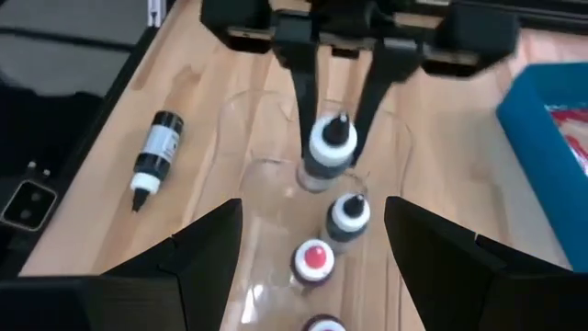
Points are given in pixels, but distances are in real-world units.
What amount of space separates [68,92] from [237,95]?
0.232 meters

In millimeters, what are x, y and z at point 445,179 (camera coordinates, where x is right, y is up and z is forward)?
(180, -20, 350)

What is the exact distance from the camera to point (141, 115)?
38.5 cm

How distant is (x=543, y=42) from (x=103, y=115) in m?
0.659

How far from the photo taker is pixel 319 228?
32.1 centimetres

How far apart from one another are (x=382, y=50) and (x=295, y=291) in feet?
0.758

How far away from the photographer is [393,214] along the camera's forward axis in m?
0.098

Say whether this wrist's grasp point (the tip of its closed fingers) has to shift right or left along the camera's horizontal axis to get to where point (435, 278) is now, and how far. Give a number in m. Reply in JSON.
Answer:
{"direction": "right", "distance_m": 0.026}

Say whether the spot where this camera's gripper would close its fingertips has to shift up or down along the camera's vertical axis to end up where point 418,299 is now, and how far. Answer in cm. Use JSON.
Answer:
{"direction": "down", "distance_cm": 2.1}

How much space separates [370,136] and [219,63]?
9.42 inches

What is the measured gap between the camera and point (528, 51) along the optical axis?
0.454 meters

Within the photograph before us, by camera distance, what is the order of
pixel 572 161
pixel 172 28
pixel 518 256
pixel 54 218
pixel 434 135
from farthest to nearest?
1. pixel 172 28
2. pixel 434 135
3. pixel 54 218
4. pixel 572 161
5. pixel 518 256

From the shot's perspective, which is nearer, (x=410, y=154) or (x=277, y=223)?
(x=277, y=223)

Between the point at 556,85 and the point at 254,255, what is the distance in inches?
16.74

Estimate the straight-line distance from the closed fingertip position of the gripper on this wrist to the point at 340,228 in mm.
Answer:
129

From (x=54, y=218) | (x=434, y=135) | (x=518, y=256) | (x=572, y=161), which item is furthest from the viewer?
(x=434, y=135)

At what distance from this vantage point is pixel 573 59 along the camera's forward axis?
1.476ft

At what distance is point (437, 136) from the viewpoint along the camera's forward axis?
378 millimetres

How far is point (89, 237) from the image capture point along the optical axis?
31.2 cm

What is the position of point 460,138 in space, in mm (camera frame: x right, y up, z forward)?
(214, 31, 378)

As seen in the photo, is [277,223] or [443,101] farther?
[443,101]

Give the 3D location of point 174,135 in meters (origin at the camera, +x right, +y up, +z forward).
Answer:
(-0.138, 0.031, 0.345)

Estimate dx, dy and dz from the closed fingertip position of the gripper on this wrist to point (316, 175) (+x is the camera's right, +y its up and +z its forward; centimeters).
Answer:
(0.4, 1.1, 8.1)

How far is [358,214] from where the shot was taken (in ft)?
0.726

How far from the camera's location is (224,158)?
0.358 m

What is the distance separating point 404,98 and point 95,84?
1.405ft

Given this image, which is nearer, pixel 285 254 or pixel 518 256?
pixel 518 256
